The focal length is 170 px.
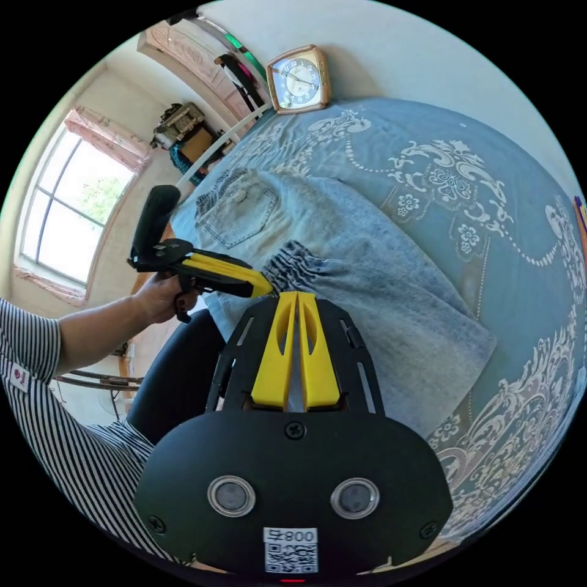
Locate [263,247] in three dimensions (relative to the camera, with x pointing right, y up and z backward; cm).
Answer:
(-6.8, 10.8, -35.3)

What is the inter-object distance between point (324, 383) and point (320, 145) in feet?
2.046

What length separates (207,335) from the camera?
0.367m

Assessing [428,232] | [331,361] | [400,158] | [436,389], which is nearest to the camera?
[331,361]

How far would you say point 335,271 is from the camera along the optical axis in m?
0.242

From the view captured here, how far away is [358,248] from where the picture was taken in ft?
0.843

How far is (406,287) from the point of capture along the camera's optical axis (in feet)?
0.665

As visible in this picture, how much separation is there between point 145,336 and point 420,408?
3.117 meters

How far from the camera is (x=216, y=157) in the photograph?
1.623 metres

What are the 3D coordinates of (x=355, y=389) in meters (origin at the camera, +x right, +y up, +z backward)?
(0.024, -0.037, -0.062)

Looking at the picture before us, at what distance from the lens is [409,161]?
0.864 feet

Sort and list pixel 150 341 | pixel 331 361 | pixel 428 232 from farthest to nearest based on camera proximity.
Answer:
pixel 150 341 → pixel 428 232 → pixel 331 361

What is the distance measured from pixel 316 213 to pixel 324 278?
151mm

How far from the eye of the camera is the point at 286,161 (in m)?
0.453

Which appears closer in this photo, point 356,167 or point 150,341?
point 356,167

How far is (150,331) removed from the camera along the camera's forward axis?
75.26 inches

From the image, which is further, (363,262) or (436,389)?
(363,262)

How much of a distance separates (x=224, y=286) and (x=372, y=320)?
18.6 cm

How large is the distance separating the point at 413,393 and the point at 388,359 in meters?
0.055

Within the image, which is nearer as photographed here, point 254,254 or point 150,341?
point 254,254

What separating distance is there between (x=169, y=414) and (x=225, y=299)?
11.87 inches

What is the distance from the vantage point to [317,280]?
253mm

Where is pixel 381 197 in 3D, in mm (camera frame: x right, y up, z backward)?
(166, 194, -276)
